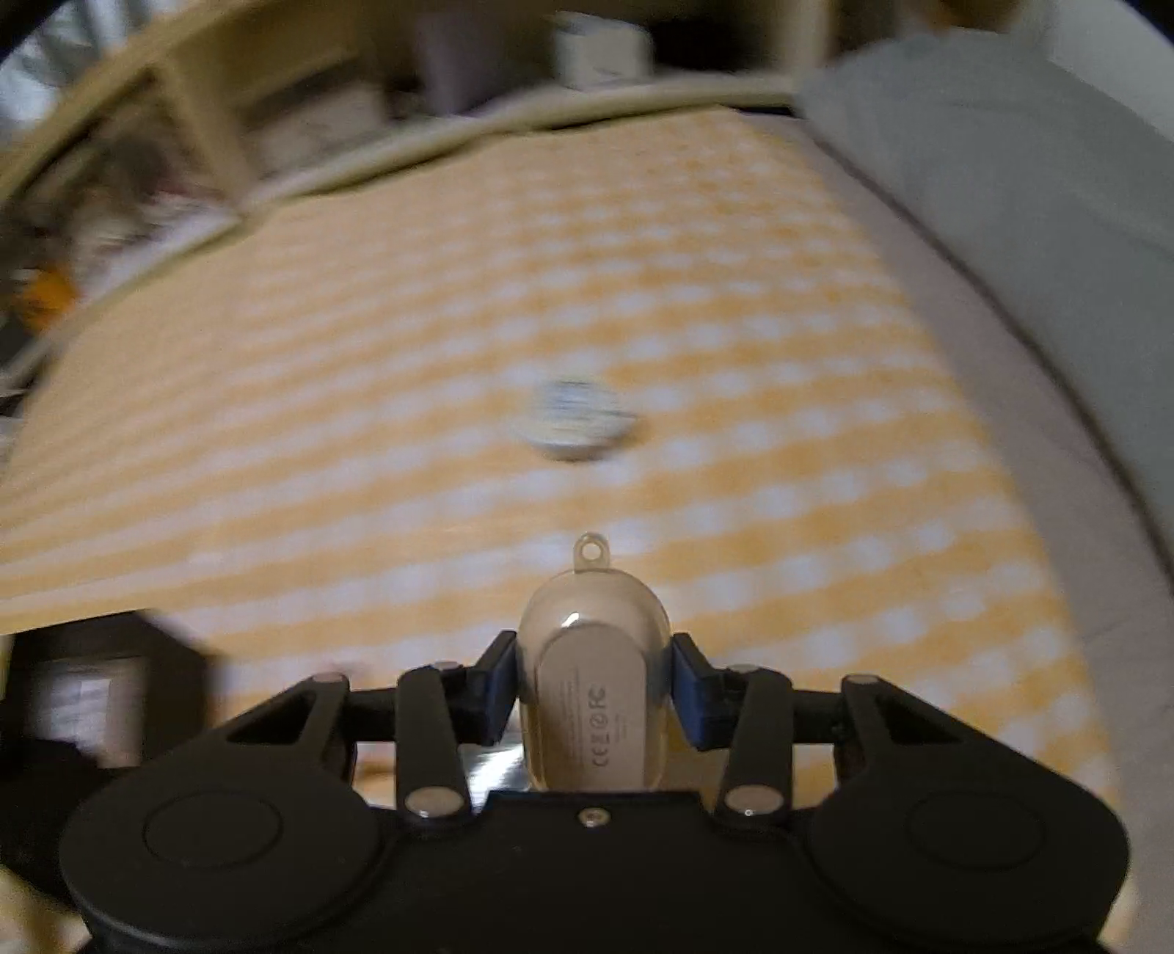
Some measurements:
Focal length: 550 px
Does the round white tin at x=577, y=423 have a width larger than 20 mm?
yes
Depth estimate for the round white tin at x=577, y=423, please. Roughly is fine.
about 27 cm
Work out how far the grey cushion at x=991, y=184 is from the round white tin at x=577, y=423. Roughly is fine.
about 36 cm
